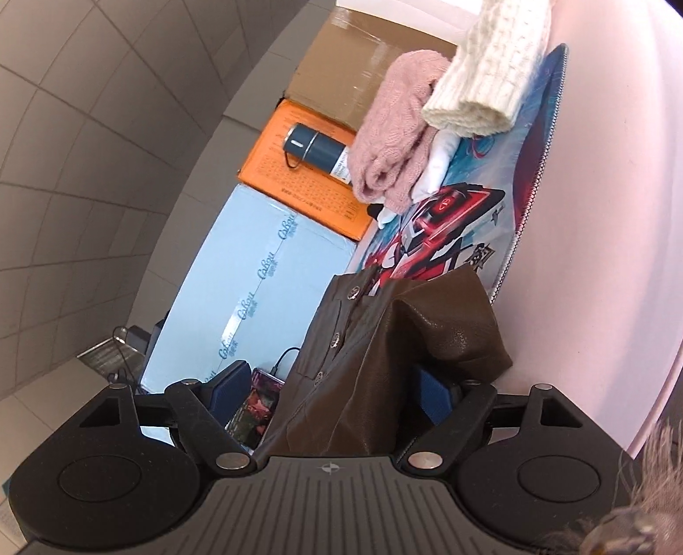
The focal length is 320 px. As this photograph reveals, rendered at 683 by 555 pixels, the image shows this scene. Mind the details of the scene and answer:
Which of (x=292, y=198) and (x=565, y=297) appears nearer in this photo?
(x=565, y=297)

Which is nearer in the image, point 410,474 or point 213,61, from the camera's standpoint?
point 410,474

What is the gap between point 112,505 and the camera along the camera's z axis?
1.34 inches

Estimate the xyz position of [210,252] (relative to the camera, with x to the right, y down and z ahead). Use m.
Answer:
(-0.252, -0.050, 0.595)

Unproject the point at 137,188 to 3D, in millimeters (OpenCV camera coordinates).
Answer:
(-2137, -960, 2883)

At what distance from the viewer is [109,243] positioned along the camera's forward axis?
2.894 m

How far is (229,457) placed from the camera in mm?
55

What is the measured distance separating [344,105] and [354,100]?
2.1 centimetres

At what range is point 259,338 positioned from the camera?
60.4 cm

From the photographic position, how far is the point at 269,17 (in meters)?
2.803

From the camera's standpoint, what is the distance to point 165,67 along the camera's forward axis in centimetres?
202.4

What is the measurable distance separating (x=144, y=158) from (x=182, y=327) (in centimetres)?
295.4

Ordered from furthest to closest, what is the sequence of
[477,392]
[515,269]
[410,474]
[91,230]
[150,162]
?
1. [150,162]
2. [91,230]
3. [515,269]
4. [477,392]
5. [410,474]

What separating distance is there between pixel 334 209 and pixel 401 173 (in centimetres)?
29.3

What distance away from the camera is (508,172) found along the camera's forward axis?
20.9 centimetres

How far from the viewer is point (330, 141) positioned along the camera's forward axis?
56.6 centimetres

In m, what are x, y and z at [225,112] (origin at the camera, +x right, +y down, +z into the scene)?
(-1.515, -2.197, 3.761)

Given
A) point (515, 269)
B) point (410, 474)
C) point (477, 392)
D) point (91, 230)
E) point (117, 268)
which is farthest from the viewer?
point (117, 268)

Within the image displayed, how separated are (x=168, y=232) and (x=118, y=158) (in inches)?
67.44

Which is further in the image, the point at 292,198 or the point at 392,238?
the point at 292,198

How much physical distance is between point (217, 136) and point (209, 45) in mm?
1582

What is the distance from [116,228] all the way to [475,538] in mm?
3783

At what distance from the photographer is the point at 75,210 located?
6.634 feet
